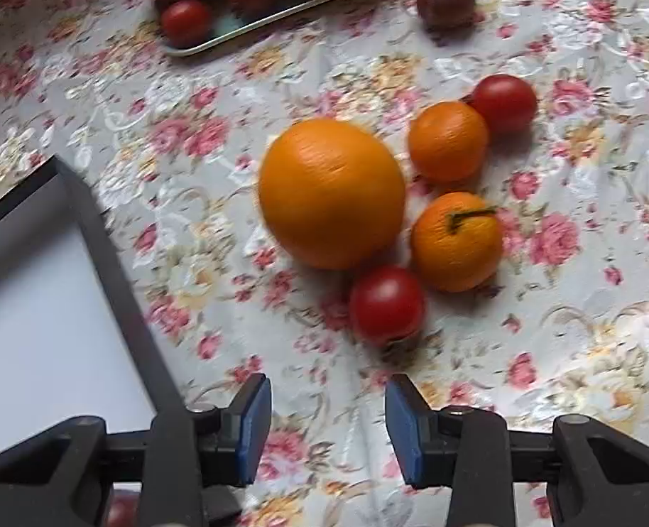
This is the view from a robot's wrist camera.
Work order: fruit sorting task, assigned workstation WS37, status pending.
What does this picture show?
A dark gripper reaches over a flowery cloth with orange citrus fruits and red tomatoes on it, beside a dark-edged box with a pale inside.
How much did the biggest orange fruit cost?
The photo doesn't show a price, so I can't tell what it cost.
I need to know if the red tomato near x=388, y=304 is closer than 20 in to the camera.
yes
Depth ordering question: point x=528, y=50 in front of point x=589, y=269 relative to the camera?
no
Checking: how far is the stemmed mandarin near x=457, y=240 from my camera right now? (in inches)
8.6 in
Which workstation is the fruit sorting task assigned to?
The fruit sorting task is assigned to workstation WS37.
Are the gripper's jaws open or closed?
Open
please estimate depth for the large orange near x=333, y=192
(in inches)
8.2 in
